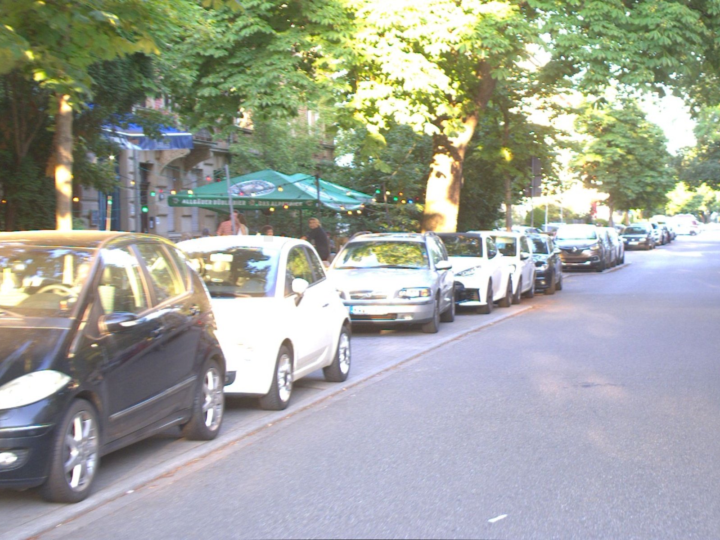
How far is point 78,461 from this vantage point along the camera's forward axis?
8944 millimetres

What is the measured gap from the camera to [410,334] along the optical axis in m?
21.1

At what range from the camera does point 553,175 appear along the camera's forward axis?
4881 centimetres

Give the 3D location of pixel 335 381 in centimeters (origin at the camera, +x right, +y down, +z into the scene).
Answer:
(-24, 109, 1518)

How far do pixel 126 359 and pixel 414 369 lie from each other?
22.9ft

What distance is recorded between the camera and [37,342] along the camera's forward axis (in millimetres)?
9125

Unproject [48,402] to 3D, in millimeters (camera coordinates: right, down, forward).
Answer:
(-1782, 752, 8823)

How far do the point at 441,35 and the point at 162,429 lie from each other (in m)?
19.2

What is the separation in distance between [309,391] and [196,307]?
355 centimetres

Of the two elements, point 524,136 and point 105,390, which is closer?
point 105,390

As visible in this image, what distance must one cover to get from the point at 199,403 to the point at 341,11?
1819 cm

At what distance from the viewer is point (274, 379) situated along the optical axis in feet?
42.8

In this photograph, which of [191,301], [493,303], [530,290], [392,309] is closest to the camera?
[191,301]

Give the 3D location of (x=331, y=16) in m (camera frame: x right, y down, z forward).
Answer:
(-0.52, -4.64, 28.36)

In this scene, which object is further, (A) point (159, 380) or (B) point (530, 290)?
(B) point (530, 290)

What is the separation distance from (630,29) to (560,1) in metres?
1.54

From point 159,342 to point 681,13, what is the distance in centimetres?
2250

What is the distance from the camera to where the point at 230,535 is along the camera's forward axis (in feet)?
26.0

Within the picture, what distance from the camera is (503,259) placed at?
92.1ft

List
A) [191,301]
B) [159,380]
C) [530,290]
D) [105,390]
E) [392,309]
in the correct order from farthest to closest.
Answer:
[530,290] → [392,309] → [191,301] → [159,380] → [105,390]

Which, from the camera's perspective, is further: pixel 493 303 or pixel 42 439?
pixel 493 303

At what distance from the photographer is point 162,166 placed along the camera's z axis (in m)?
45.0

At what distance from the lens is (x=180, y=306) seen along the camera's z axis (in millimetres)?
10740
